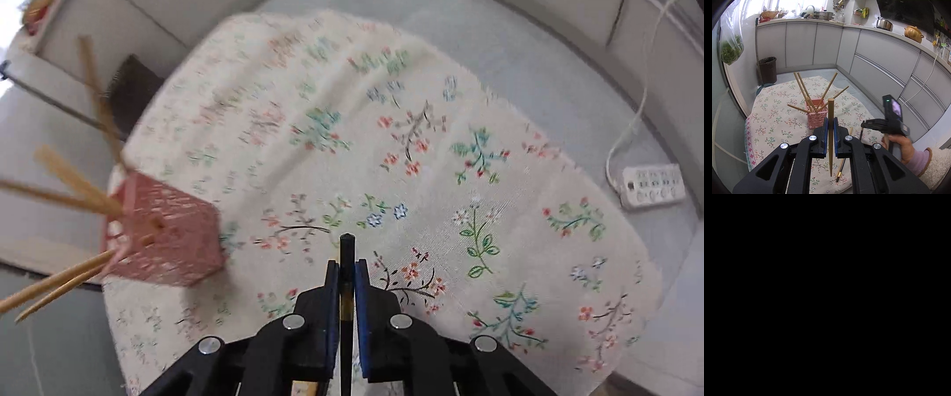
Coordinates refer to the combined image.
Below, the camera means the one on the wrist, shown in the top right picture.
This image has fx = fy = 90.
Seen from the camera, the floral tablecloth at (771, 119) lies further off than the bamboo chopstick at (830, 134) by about 23.8 cm.
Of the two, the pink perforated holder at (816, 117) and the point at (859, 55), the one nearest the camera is the pink perforated holder at (816, 117).
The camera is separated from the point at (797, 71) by 127.2 cm.
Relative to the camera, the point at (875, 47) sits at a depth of 76.0 cm.
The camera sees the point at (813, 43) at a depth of 110.2 cm.
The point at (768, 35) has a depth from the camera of 73.2 cm.
